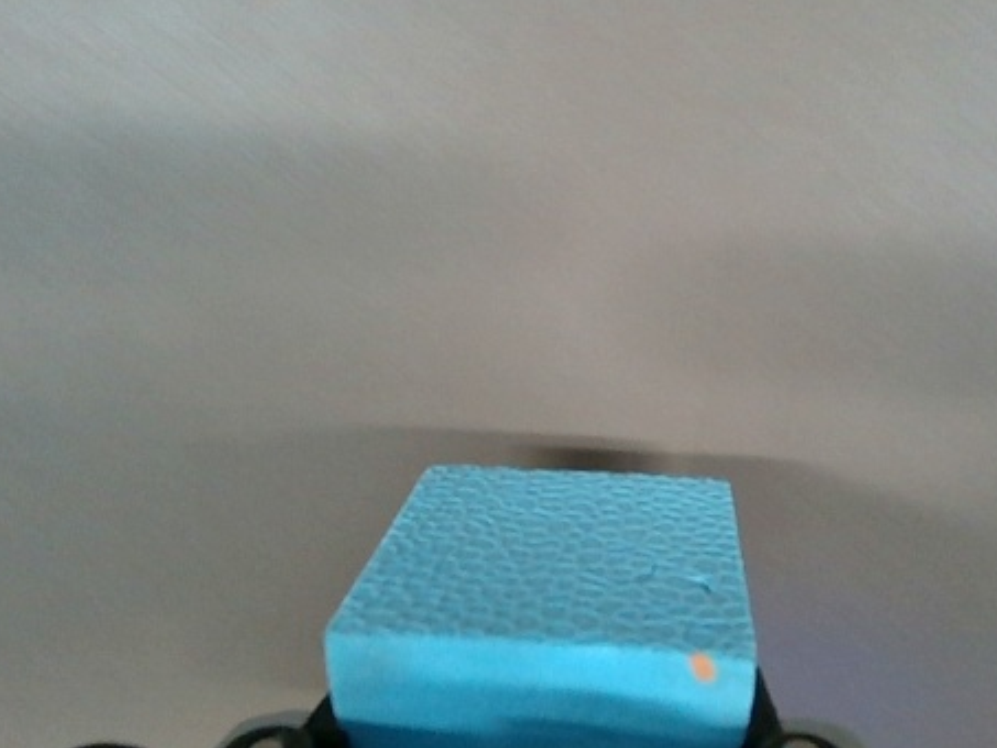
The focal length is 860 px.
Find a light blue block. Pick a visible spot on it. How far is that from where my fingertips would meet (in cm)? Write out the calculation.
Where the fingertips would meet: at (560, 697), depth ≈ 16.4 cm
Light blue block: at (542, 639), depth ≈ 11.4 cm
Ahead = object depth − fingertip depth = 11.4 − 16.4 = -5.0 cm
Right of the fingertips ≈ 0.1 cm
Down from the fingertips ≈ -2.7 cm
Total distance = √(ahead² + right² + down²) = √((-5.0)² + 0.1² + (-2.7)²) = 5.7 cm
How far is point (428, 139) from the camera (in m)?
0.183
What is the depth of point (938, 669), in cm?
20.7
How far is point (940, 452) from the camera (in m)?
0.194
